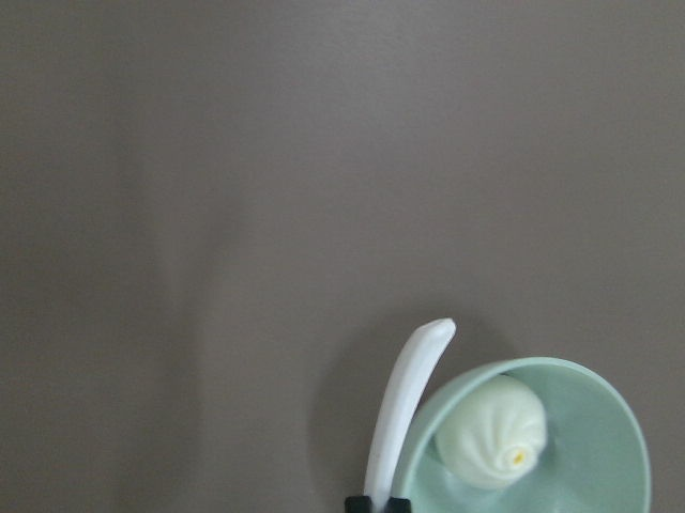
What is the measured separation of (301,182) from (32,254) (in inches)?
5.15

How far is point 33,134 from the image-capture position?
228mm

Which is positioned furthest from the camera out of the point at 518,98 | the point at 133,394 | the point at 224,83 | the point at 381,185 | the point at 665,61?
the point at 665,61

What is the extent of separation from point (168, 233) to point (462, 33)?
207 mm

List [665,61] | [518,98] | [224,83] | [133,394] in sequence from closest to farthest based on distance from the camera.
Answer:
1. [133,394]
2. [224,83]
3. [518,98]
4. [665,61]

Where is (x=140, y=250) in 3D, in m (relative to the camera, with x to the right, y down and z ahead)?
(-0.097, -0.004, 0.239)

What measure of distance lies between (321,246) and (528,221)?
131mm

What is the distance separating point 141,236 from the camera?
9.41 inches

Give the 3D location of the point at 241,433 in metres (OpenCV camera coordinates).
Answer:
(-0.050, 0.086, 0.247)

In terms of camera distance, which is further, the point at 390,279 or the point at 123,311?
the point at 390,279

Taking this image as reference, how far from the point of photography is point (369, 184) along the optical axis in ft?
0.902

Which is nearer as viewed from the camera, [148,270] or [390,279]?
[148,270]

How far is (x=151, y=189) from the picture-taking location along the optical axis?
0.793 feet

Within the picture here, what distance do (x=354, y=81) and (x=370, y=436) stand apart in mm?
194

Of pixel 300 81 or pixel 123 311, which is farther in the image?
pixel 300 81

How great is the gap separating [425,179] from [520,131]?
0.073 metres

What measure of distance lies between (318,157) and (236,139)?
1.73 inches

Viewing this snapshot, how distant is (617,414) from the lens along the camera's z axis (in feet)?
0.826

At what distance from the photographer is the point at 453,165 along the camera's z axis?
0.291 metres

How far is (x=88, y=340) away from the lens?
229mm

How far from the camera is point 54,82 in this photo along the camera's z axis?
23.2 centimetres

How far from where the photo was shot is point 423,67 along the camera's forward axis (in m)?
0.289

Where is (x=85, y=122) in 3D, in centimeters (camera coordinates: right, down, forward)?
(-12.2, -6.5, 23.5)
